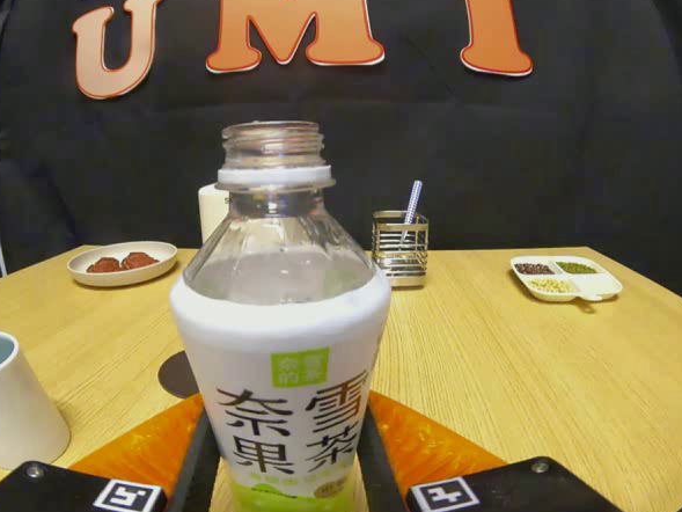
Q1. Depth reading at the dark round coaster at pixel (175,374) (centimetres)?
A1. 28.7 cm

Q2. What's the z-distance of the wooden table at pixel (580,374) from the camera (centimetres)?
A2. 26.4 cm

Q3. Which is the more distant of the spot at pixel (9,393) and the spot at pixel (210,445)?
A3. the spot at pixel (9,393)

Q4. Answer this for the image: the spot at pixel (63,226) closer to the camera than the spot at pixel (561,326)?
A4. nope

Q5. For my depth test, please say which of the spot at pixel (515,130) and the spot at pixel (312,178) is the farther object.
A5. the spot at pixel (515,130)

Q6. how far between the dark round coaster at pixel (175,374) and the wooden table at pixel (580,374)
In centimetres, please.
A6. 34.7 cm

Q7. I need the actual distance from the spot at pixel (210,445) to the spot at pixel (217,306), not the on-screen one. In centimetres, please.
A7. 6.7 cm

Q8. The spot at pixel (217,306) — depth (centimetres)?
A8. 8.5 cm

